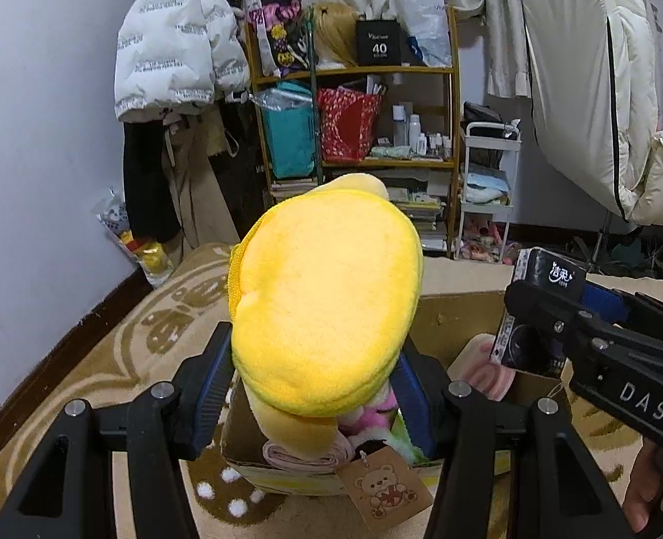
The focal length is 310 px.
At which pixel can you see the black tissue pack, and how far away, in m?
(547, 277), 0.135 m

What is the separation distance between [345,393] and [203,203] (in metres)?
1.130

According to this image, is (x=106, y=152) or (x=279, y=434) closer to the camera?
(x=279, y=434)

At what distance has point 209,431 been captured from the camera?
7.3cm

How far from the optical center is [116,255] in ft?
3.472

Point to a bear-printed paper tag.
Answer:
(384, 491)

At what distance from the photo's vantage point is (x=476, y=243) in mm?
1170

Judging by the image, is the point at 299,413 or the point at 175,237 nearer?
the point at 299,413

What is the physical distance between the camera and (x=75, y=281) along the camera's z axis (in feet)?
2.901

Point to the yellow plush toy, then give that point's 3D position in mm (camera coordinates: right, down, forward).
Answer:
[325, 308], at (-2, 12, 95)

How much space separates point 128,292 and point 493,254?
1504mm

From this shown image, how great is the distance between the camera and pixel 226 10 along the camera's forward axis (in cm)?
71.5

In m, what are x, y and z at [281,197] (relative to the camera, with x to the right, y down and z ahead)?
(-0.182, -0.262, 1.111)

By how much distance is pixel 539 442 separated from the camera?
0.178 feet

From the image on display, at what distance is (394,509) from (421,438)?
0.348 ft

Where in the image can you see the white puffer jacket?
(176,54)

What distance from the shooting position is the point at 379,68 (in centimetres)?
84.6

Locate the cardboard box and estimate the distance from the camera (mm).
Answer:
[457, 318], 281 mm

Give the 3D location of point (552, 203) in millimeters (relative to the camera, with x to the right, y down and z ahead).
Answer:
(1039, -282, 1179)

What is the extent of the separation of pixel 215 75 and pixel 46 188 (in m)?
0.702

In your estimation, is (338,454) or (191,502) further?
(191,502)

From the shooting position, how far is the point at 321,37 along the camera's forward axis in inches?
32.71
